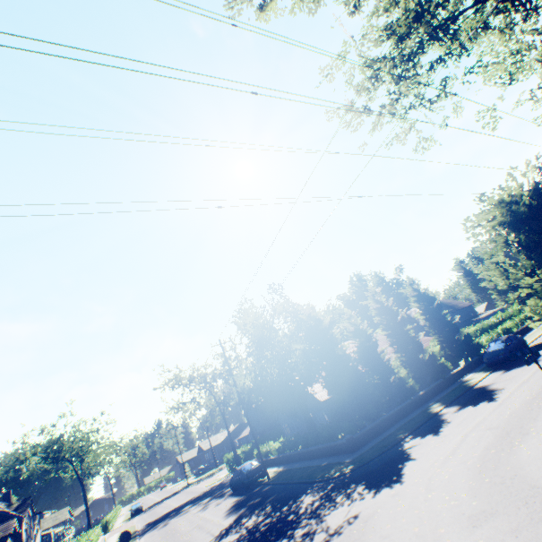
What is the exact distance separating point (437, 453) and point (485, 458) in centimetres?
263

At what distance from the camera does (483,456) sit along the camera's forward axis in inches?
373

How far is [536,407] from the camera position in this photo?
11.3 m

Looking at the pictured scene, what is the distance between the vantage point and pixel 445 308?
6538 centimetres

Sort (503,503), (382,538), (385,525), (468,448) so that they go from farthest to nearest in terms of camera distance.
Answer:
(468,448), (385,525), (382,538), (503,503)

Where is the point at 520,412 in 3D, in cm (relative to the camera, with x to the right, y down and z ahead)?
(1007, 571, 1154)

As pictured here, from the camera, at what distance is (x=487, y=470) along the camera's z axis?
8.48m

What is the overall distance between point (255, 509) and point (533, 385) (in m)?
16.2

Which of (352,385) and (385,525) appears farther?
(352,385)

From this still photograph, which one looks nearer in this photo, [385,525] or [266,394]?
[385,525]

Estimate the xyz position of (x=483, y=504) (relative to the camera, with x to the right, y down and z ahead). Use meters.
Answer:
(5.22, 5.75, 7.07)

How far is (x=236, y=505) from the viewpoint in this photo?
65.2 feet

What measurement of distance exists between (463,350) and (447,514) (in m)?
25.2

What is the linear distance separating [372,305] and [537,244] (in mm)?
23340

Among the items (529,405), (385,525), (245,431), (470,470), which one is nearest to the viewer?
(385,525)

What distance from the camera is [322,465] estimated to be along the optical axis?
18706 mm

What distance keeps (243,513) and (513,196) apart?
67.3 feet

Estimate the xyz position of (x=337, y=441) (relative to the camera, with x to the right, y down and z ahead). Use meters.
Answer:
(4.52, 11.58, 19.58)

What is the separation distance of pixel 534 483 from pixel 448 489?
7.82ft

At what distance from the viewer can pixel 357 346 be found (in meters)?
25.2

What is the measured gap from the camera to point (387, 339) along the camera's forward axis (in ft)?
91.1

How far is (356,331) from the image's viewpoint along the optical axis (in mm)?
25437
